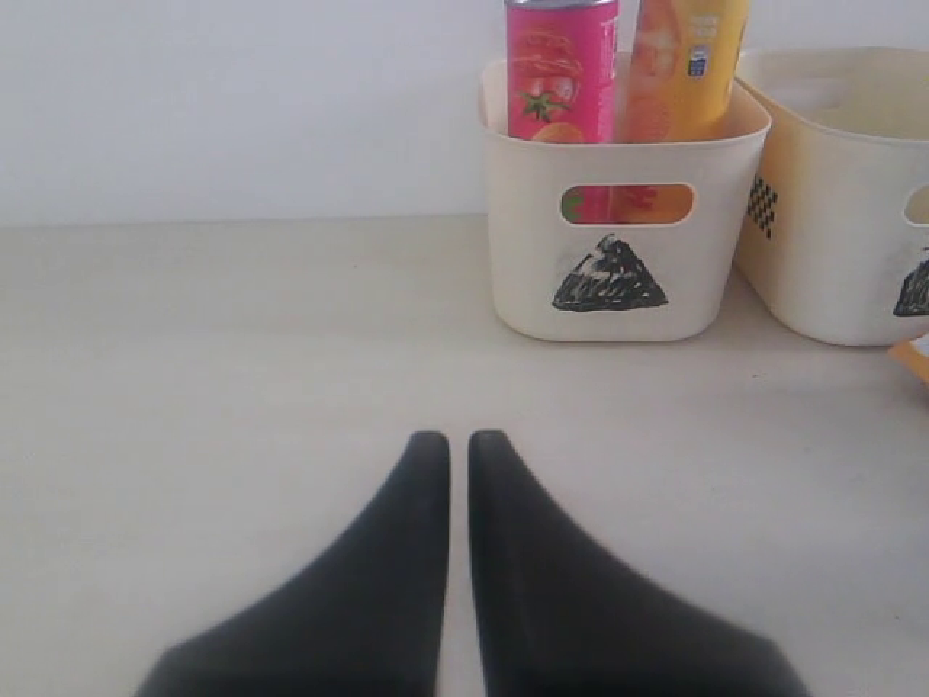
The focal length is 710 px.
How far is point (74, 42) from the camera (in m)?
0.611
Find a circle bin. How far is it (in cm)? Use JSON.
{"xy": [669, 267], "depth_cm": 44.8}
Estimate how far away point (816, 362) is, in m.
0.468
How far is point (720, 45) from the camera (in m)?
0.438
